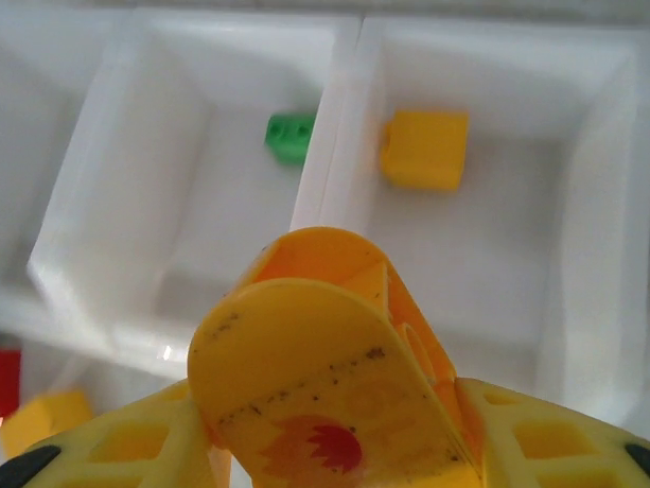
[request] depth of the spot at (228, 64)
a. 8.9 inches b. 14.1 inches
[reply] a. 8.9 inches
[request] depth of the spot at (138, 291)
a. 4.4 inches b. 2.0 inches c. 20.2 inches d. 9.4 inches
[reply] d. 9.4 inches
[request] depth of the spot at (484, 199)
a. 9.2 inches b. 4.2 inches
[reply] a. 9.2 inches
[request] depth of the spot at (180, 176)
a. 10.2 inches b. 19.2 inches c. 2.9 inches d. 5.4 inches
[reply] a. 10.2 inches
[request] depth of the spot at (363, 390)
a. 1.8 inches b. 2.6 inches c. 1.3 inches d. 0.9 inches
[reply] b. 2.6 inches
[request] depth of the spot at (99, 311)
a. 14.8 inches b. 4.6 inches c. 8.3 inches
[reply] c. 8.3 inches
